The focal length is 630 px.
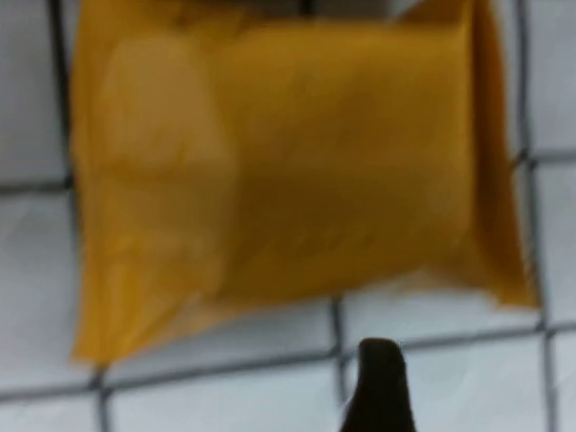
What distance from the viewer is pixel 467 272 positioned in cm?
14.2

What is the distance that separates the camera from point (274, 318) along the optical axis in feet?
0.437

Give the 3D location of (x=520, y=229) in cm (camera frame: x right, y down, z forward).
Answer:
(5.3, 0.3, 14.6)

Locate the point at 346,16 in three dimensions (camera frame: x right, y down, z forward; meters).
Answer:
(0.013, -0.043, 0.137)

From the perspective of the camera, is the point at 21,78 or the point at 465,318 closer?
the point at 21,78

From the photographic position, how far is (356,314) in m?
0.137

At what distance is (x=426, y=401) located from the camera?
0.141 m

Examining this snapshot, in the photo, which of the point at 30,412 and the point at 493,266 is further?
the point at 493,266

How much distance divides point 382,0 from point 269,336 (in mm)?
76

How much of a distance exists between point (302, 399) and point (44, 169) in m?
0.070

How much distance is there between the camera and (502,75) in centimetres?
14.1

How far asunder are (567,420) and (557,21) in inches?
3.68

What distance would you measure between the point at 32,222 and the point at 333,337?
0.213 feet

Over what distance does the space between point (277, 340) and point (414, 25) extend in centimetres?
7.3

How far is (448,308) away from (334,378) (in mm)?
30

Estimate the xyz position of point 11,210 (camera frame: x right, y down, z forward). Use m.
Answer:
(-0.052, -0.001, 0.122)

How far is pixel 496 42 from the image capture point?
0.458 feet

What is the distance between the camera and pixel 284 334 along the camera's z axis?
0.438 feet

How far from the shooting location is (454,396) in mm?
142

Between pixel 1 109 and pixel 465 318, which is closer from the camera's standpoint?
pixel 1 109

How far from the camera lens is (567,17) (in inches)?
5.86
